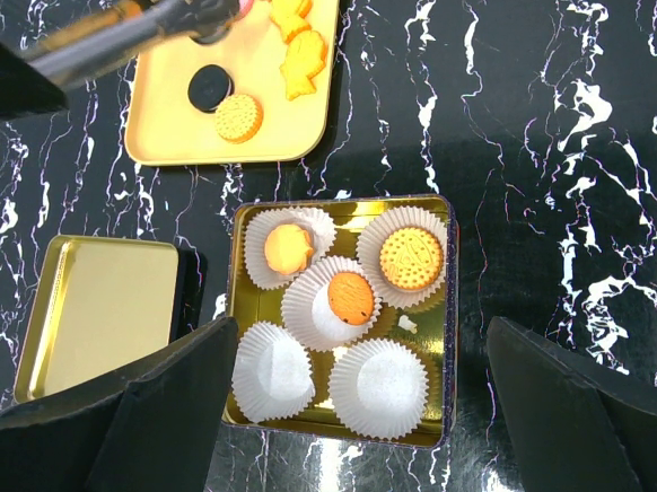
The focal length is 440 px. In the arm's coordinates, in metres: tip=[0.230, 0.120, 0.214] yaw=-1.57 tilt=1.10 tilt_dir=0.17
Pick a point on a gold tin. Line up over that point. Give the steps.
Gold tin: at (102, 316)
Where the gripper would land: (445, 345)
Offset right in the image ≈ -0.339 m
Offset up in the image ≈ 0.032 m
Image right, in the arm's axes = (cos(yaw), sin(yaw)) = (cos(-1.57), sin(-1.57)) = (0.001, -1.000)
Image up, in the arm's axes = (-sin(yaw), cos(yaw)) = (1.000, 0.001)
Move = offset right × image right + offset up × image up = -0.339 × (0.001, -1.000) + 0.032 × (1.000, 0.001) = (0.032, 0.339) m
Target = tip + move = (0.230, 0.120) + (0.032, 0.339) = (0.262, 0.459) m
Distance to move = √(0.032² + 0.339²) = 0.341 m
Lined up before moving (within 0.02 m)? 0.341 ≥ 0.02, so no
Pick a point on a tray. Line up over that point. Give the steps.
Tray: at (166, 131)
Where the gripper would land: (445, 345)
Offset right in the image ≈ -0.271 m
Offset up in the image ≈ 0.217 m
Image right, in the arm's axes = (cos(yaw), sin(yaw)) = (cos(-1.57), sin(-1.57)) = (0.001, -1.000)
Image up, in the arm's axes = (-sin(yaw), cos(yaw)) = (1.000, 0.001)
Move = offset right × image right + offset up × image up = -0.271 × (0.001, -1.000) + 0.217 × (1.000, 0.001) = (0.217, 0.271) m
Target = tip + move = (0.230, 0.120) + (0.217, 0.271) = (0.447, 0.391) m
Distance to move = √(0.217² + 0.271²) = 0.347 m
Lined up before moving (within 0.02 m)? 0.347 ≥ 0.02, so no
